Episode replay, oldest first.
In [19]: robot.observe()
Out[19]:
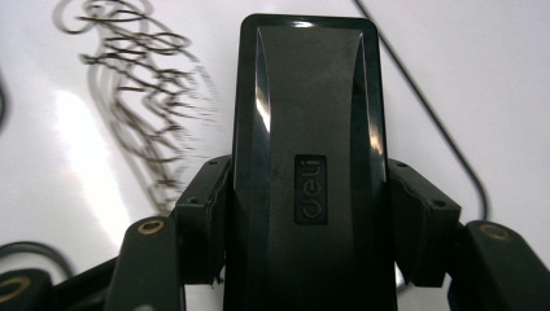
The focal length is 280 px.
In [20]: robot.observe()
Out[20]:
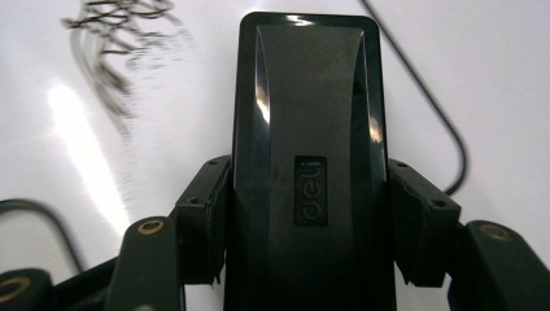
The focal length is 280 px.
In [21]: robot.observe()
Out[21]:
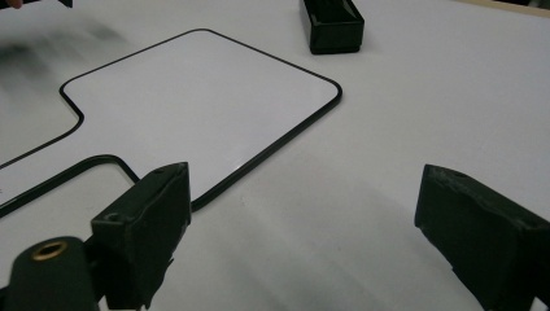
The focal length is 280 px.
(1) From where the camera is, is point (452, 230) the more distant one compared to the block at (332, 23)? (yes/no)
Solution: No.
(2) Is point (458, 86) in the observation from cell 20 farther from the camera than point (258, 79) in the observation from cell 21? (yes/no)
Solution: No.
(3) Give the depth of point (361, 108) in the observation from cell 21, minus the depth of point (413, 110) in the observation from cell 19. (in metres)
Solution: 0.079 m.
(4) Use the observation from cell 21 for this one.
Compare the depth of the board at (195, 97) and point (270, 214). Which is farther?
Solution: The board at (195, 97).
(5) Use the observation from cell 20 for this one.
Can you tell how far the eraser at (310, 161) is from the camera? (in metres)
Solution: Around 0.077 m.
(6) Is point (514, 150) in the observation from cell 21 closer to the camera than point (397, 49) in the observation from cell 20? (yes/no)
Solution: No.
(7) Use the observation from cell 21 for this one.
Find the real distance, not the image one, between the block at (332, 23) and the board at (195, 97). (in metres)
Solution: Around 0.137 m.
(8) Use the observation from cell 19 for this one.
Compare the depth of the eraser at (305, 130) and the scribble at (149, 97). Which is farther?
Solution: The scribble.
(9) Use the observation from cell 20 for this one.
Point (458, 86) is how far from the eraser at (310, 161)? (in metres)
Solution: Around 0.107 m.
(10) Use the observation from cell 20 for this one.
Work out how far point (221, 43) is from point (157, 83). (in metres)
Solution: Around 0.033 m.
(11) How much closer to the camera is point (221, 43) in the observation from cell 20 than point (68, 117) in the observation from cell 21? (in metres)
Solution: 0.099 m.
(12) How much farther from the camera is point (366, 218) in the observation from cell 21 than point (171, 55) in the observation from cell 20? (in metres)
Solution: 0.024 m.
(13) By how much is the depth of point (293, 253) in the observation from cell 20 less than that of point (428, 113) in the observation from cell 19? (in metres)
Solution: 0.057 m.
